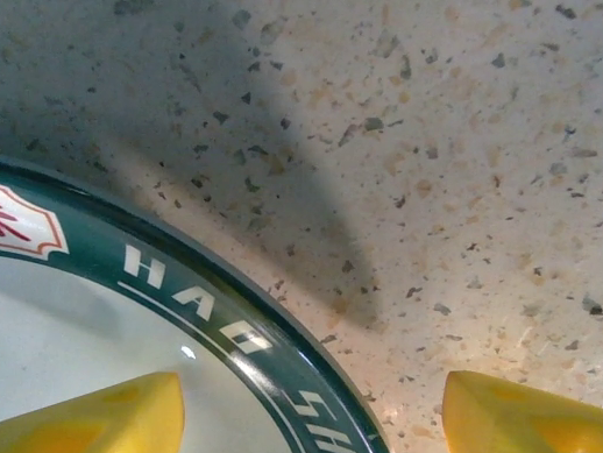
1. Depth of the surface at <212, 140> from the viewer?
0.083 m
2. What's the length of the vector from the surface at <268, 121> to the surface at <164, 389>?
0.053 m
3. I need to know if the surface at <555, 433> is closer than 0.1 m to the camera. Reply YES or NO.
YES
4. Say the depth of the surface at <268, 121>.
0.081 m
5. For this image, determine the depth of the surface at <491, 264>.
0.086 m
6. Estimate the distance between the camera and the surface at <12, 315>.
0.099 m
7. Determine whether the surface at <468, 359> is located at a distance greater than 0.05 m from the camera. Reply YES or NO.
YES
